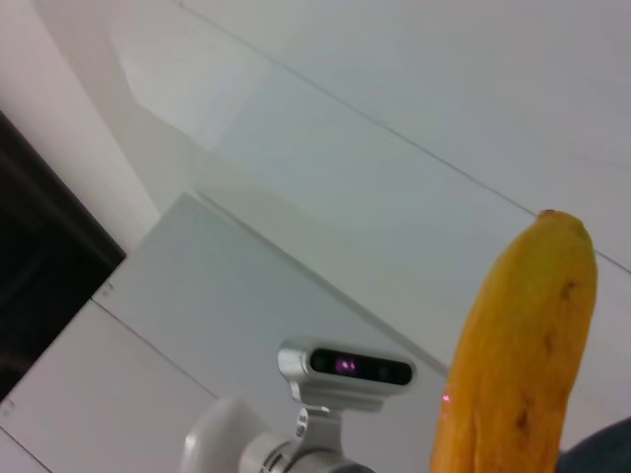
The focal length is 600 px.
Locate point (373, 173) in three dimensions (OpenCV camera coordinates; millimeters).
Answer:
(67, -85, 782)

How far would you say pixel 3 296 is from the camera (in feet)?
10.189

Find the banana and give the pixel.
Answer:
(518, 366)

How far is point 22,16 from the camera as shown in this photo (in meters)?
1.232

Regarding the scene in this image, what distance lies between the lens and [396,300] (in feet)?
3.808

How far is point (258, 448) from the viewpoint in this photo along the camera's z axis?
0.464 m

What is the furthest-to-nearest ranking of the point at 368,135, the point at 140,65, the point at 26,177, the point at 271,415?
the point at 26,177 → the point at 271,415 → the point at 140,65 → the point at 368,135

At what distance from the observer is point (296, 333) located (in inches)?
55.67

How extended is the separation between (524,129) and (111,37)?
737 mm

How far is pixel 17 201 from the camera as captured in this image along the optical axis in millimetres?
2785

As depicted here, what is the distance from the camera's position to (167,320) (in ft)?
4.769

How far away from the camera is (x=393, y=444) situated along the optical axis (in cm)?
132.5

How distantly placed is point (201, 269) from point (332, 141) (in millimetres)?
788

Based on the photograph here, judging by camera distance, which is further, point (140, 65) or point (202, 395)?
point (202, 395)

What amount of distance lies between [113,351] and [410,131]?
3.489 feet

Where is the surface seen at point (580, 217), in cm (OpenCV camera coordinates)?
(25.4, -2.1, 59.2)

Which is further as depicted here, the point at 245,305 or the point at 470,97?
the point at 245,305

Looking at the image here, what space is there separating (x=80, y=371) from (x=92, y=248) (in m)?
1.990
